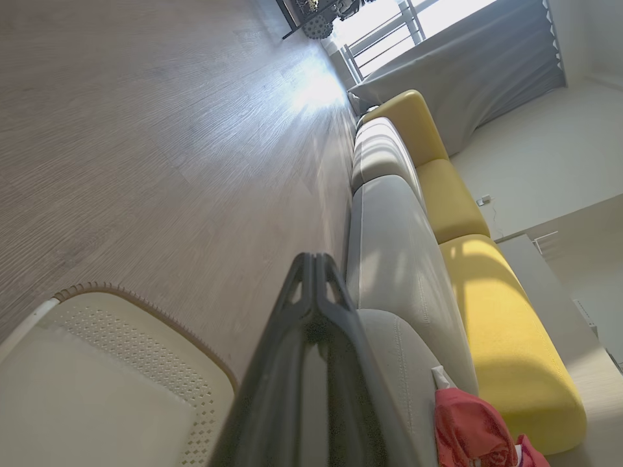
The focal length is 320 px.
camera distance: the spot at (574, 30) less than the spot at (602, 131)? no
How far does the grey curtain @ (466, 71) lie from the point of view of this shot? Roughly 3.27 m.
Looking from the camera, how much further away is the spot at (590, 128) than the spot at (98, 353)? Close to 2.18 m.
Note to self: check how much farther the spot at (269, 135) is from the camera than the spot at (85, 101). by 0.67 m
Please estimate how far the grey curtain @ (466, 71) lies from the spot at (574, 30). The distance is about 1.13 m.
